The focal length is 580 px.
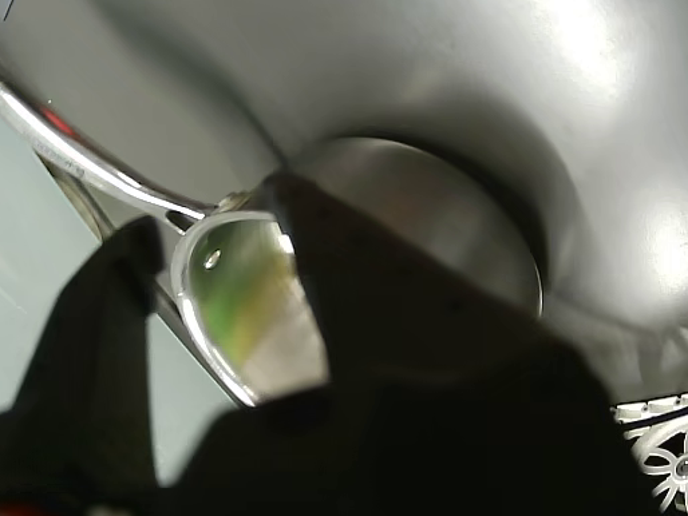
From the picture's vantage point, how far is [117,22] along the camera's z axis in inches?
14.47

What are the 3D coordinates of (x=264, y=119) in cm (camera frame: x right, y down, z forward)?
(-5.0, -8.9, 36.0)

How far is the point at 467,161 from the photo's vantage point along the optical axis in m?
0.304

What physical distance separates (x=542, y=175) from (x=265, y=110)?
17.5cm

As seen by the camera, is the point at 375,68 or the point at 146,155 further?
the point at 146,155

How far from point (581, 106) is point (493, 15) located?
0.060 m

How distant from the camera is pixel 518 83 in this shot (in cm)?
25.9

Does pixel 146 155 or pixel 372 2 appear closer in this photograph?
pixel 372 2

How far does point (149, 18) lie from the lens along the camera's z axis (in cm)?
35.1

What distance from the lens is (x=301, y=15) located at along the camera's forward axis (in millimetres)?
295

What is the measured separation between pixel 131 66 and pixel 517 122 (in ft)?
0.921

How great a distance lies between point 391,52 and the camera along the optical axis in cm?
28.4

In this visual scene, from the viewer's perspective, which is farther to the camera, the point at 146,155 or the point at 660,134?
the point at 146,155

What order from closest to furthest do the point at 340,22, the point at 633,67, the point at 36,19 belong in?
the point at 633,67 < the point at 340,22 < the point at 36,19

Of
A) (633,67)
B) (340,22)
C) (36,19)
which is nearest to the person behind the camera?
(633,67)

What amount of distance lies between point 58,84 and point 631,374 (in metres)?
0.517

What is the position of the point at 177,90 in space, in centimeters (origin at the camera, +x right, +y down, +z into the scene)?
(-11.6, -11.9, 38.2)

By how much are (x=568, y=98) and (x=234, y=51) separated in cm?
20.0

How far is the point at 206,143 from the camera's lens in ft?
1.314

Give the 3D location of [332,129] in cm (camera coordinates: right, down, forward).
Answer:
(-0.6, -7.6, 33.7)

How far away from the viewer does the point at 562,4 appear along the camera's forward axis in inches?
8.71

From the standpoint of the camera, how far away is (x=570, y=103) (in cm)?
25.1

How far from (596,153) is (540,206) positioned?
49 mm
